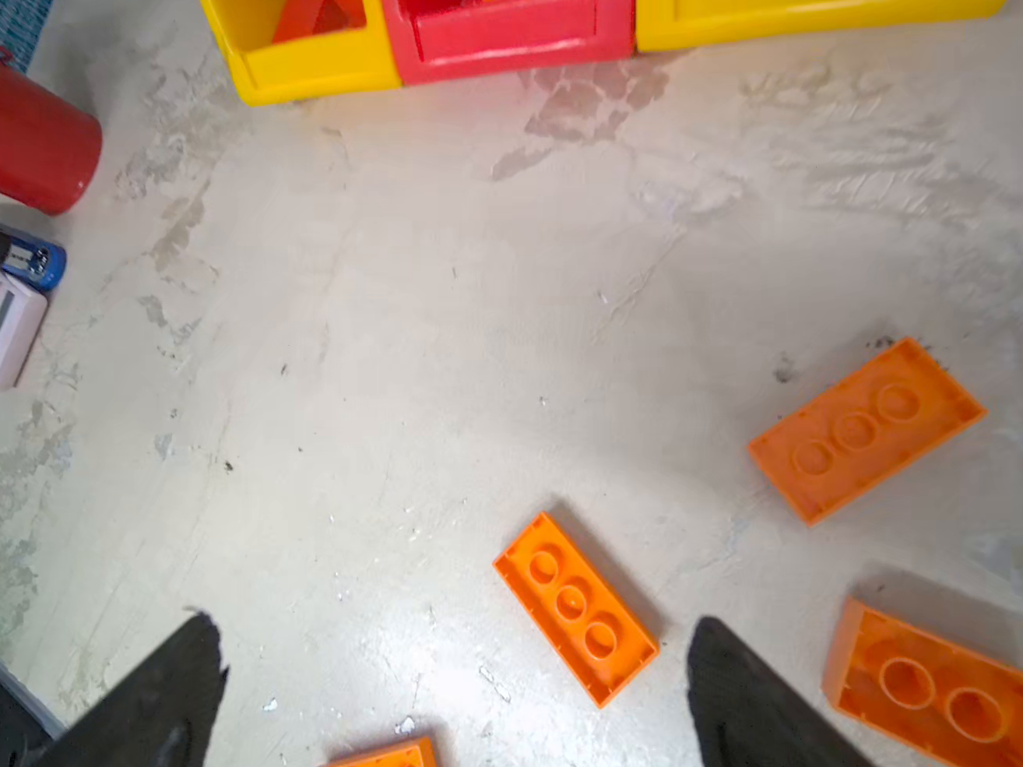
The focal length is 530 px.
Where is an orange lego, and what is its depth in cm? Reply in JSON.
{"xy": [864, 430], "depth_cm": 18.8}
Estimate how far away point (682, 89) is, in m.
0.251
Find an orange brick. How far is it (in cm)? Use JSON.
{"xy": [968, 709], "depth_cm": 15.8}
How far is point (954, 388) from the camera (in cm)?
17.7
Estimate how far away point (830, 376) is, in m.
0.204
